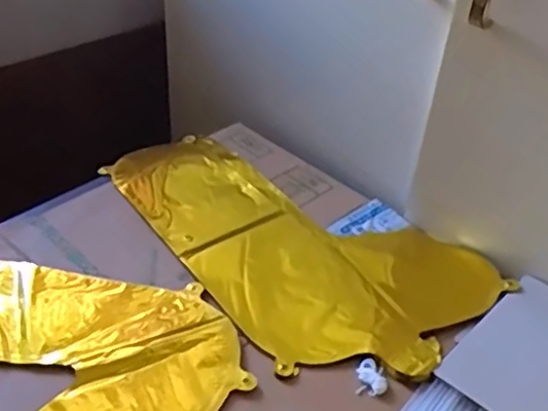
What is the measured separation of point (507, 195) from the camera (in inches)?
25.25

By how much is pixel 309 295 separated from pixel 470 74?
0.825 feet

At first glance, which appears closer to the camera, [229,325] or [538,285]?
[229,325]

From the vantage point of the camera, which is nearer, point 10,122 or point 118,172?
point 118,172

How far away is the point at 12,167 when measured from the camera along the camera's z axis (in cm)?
117.2

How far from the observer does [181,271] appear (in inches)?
23.82

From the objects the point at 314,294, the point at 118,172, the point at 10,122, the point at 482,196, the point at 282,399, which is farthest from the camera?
the point at 10,122

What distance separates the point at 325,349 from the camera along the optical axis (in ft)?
1.75

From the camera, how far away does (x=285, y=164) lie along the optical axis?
0.74 metres

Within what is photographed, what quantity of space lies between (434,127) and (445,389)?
0.816ft

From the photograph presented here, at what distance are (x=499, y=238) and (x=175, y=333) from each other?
0.34 m

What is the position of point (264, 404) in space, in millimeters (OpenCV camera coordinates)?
(-7, 152, 492)

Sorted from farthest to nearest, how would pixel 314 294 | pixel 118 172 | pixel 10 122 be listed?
1. pixel 10 122
2. pixel 118 172
3. pixel 314 294

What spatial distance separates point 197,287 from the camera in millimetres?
575

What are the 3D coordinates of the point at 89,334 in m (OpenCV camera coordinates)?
(-0.152, 0.106, 0.529)

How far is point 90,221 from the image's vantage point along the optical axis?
26.72 inches

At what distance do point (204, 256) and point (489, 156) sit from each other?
0.29 meters

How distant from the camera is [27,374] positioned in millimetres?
498

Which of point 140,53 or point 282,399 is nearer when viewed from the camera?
point 282,399

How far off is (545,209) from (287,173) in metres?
0.27

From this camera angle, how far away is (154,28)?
43.02 inches

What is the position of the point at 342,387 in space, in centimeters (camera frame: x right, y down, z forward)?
(5.5, 14.5, 51.0)

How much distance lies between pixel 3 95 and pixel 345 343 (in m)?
0.77
